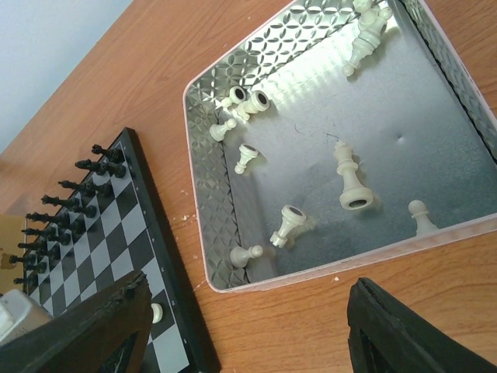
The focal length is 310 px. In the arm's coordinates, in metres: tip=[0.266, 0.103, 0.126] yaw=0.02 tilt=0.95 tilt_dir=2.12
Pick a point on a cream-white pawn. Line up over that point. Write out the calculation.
Cream-white pawn: at (241, 256)
Spot straight below the gripper: (362, 282)
Offset right in the picture ≈ -0.081 m
Offset up in the picture ≈ 0.019 m
Picture right, in the arm's axes = (cos(yaw), sin(yaw)) = (cos(0.02), sin(0.02)) = (1.000, 0.020)
Picture up, in the arm's axes = (-sin(yaw), cos(yaw)) = (-0.020, 1.000)
Move = offset right * picture right + offset up * picture up = -0.081 * (1.000, 0.020) + 0.019 * (-0.020, 1.000) = (-0.081, 0.017) m
Target = tip + move = (0.266, 0.103) + (-0.081, 0.017) = (0.185, 0.120) m
Length of the move = sqrt((-0.081)^2 + 0.017^2) = 0.083 m
Already lined up (within 0.02 m)? 0.083 >= 0.02, so no
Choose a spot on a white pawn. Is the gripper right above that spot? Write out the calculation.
White pawn: at (293, 217)
Spot straight below the gripper: (362, 282)
Offset right in the picture ≈ -0.035 m
Offset up in the picture ≈ 0.042 m
Picture right, in the arm's axes = (cos(yaw), sin(yaw)) = (cos(0.02), sin(0.02)) = (1.000, 0.020)
Picture up, in the arm's axes = (-sin(yaw), cos(yaw)) = (-0.020, 1.000)
Move = offset right * picture right + offset up * picture up = -0.035 * (1.000, 0.020) + 0.042 * (-0.020, 1.000) = (-0.036, 0.041) m
Target = tip + move = (0.266, 0.103) + (-0.036, 0.041) = (0.230, 0.144) m
Length of the move = sqrt((-0.036)^2 + 0.041^2) = 0.055 m
Lined up (within 0.02 m)? 0.055 >= 0.02, so no
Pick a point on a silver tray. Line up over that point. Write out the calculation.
Silver tray: at (413, 116)
Spot straight below the gripper: (362, 282)
Offset right in the picture ≈ 0.043 m
Offset up in the picture ≈ 0.098 m
Picture right, in the arm's axes = (cos(yaw), sin(yaw)) = (cos(0.02), sin(0.02)) = (1.000, 0.020)
Picture up, in the arm's axes = (-sin(yaw), cos(yaw)) = (-0.020, 1.000)
Move = offset right * picture right + offset up * picture up = 0.043 * (1.000, 0.020) + 0.098 * (-0.020, 1.000) = (0.041, 0.099) m
Target = tip + move = (0.266, 0.103) + (0.041, 0.099) = (0.307, 0.202) m
Length of the move = sqrt(0.041^2 + 0.099^2) = 0.107 m
Already lined up (within 0.02 m)? 0.107 >= 0.02, so no
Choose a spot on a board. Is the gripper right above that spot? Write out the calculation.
Board: at (128, 236)
Spot straight below the gripper: (362, 282)
Offset right in the picture ≈ -0.224 m
Offset up in the picture ≈ 0.043 m
Picture right, in the arm's axes = (cos(yaw), sin(yaw)) = (cos(0.02), sin(0.02)) = (1.000, 0.020)
Picture up, in the arm's axes = (-sin(yaw), cos(yaw)) = (-0.020, 1.000)
Move = offset right * picture right + offset up * picture up = -0.224 * (1.000, 0.020) + 0.043 * (-0.020, 1.000) = (-0.225, 0.039) m
Target = tip + move = (0.266, 0.103) + (-0.225, 0.039) = (0.041, 0.142) m
Length of the move = sqrt((-0.225)^2 + 0.039^2) = 0.228 m
Lined up (within 0.02 m)? 0.228 >= 0.02, so no
